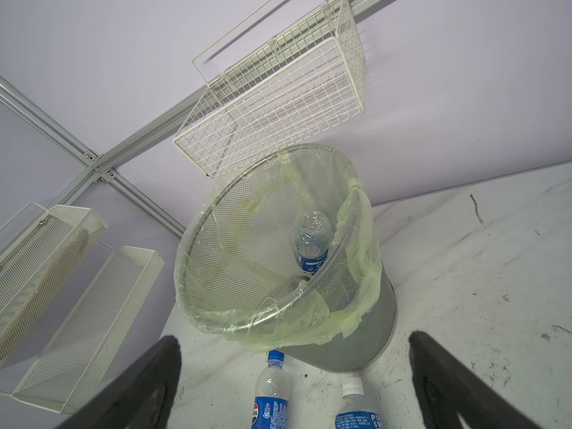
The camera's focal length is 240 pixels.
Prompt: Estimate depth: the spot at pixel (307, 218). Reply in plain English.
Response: About 18 inches.

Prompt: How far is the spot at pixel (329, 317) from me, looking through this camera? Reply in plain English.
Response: Somewhere near 9 inches.

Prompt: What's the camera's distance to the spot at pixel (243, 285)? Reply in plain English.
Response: The depth is 16 inches.

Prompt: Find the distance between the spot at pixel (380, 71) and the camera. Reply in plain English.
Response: Maybe 15 inches.

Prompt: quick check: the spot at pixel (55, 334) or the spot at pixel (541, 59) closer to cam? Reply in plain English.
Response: The spot at pixel (541, 59), it seems.

